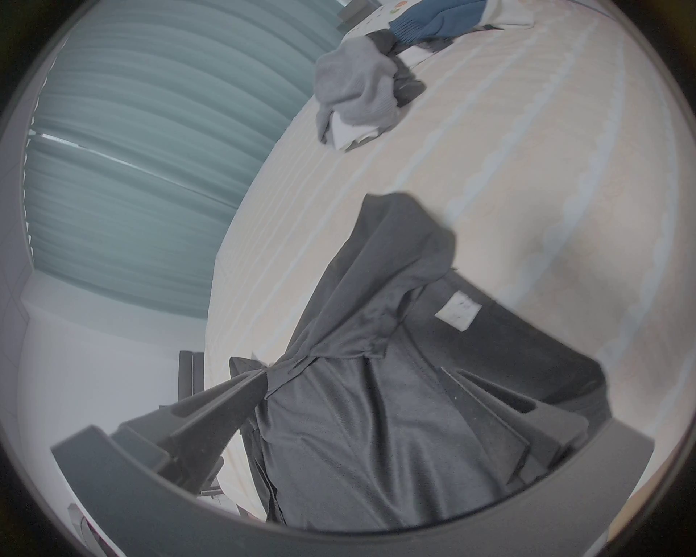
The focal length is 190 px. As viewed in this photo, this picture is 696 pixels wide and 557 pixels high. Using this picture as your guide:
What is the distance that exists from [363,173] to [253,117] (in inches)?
51.28

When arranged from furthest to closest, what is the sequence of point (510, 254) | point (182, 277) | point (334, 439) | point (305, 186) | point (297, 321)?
1. point (182, 277)
2. point (305, 186)
3. point (297, 321)
4. point (334, 439)
5. point (510, 254)

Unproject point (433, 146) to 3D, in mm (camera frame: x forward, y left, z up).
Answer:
(165, -92, 142)

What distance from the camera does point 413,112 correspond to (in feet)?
0.646

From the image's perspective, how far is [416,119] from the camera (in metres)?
0.190

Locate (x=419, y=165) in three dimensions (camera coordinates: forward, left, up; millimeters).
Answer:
(173, -77, 120)

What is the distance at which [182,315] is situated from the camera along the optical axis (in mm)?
1905

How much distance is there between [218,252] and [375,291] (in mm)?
1435

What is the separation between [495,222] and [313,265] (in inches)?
8.46

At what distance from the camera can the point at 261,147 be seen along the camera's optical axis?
1.075 m

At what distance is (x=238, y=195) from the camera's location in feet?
4.127

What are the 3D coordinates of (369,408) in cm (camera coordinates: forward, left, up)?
(14.0, -1.9, -11.0)

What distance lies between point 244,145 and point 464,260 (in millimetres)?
1499

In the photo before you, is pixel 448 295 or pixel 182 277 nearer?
pixel 448 295

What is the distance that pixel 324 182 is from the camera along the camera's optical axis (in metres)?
0.301

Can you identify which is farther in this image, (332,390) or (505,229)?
(332,390)

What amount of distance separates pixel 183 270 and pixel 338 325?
2078 millimetres

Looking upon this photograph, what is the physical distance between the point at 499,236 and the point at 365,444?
0.653 feet

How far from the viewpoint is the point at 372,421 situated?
0.135 m

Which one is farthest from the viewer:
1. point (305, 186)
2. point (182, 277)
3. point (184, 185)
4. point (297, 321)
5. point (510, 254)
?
point (182, 277)

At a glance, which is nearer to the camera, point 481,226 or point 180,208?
point 481,226

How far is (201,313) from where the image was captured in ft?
6.621

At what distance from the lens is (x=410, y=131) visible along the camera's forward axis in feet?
0.634
